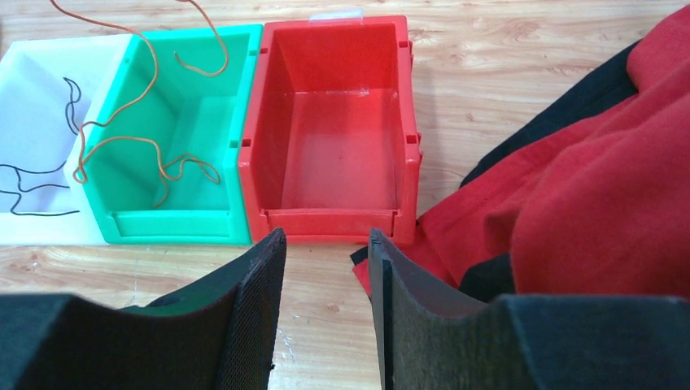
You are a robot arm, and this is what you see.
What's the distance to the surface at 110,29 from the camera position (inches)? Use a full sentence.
The range from the camera to the surface at 110,29 is 17.5 in.
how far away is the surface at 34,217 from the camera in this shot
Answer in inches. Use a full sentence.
The scene depth at the surface at 34,217 is 10.7 in.
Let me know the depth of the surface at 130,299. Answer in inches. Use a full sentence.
The camera's distance to the surface at 130,299 comes out to 11.2 in.
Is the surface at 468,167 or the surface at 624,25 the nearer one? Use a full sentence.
Of the surface at 468,167 and the surface at 624,25, the lower depth value goes to the surface at 468,167.
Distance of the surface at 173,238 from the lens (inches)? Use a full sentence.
Looking through the camera, the surface at 173,238 is about 10.5 in away.
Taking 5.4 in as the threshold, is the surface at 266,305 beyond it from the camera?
Nope
